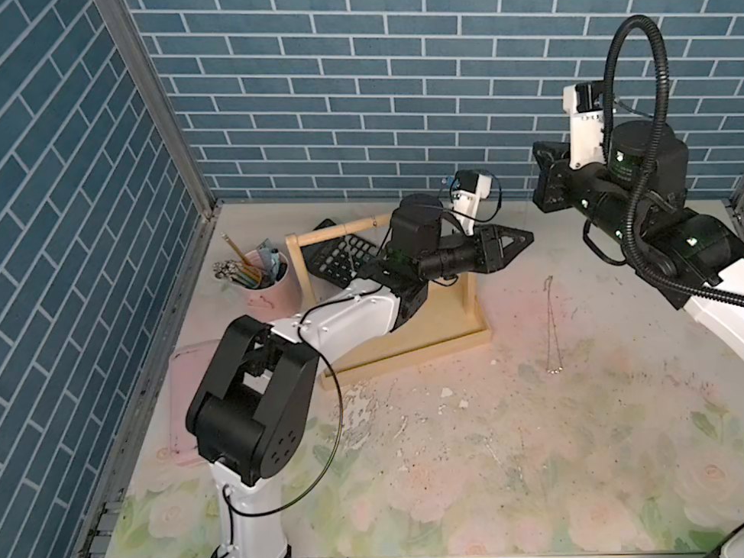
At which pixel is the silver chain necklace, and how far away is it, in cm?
(554, 354), 99.9 cm
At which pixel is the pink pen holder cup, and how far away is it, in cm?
(266, 282), 94.4 cm
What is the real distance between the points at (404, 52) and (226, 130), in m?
0.407
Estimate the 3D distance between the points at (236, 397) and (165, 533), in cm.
44.1
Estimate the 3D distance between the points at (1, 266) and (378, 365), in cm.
53.5
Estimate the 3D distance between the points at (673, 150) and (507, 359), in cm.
57.5
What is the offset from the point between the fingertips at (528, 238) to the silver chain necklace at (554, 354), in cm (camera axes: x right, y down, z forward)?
6.6, 20.3, 15.1
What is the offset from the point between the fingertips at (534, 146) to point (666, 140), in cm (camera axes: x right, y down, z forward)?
9.3, 3.1, -19.8
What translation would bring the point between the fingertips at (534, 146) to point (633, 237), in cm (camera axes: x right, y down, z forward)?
6.6, 12.0, -18.9
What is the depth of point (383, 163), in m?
1.206
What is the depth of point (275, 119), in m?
1.096
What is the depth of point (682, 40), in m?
0.977
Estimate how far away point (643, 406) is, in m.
0.936
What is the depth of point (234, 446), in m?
0.507
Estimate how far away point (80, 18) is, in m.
0.857
